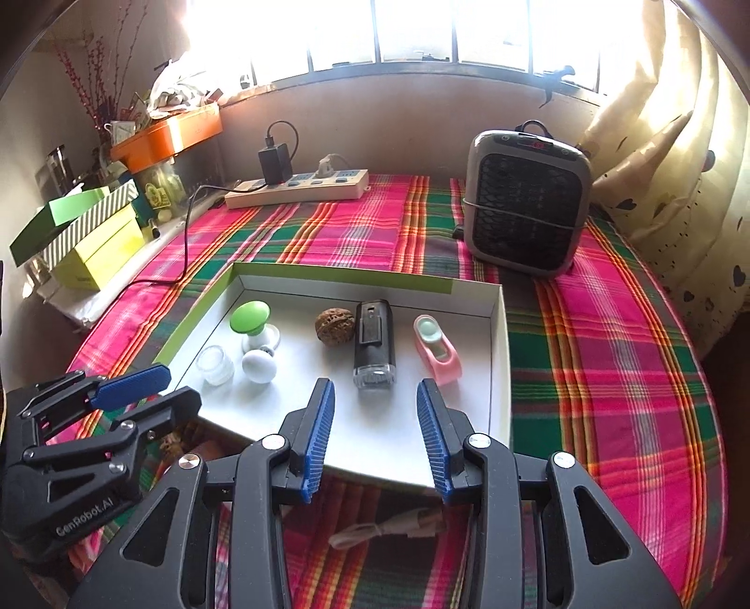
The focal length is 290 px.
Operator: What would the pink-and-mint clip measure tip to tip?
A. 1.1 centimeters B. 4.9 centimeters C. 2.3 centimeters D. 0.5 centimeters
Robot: B.
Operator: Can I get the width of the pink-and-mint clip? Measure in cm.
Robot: 2.1 centimeters
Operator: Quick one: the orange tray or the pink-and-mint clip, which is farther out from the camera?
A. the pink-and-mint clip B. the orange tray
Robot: B.
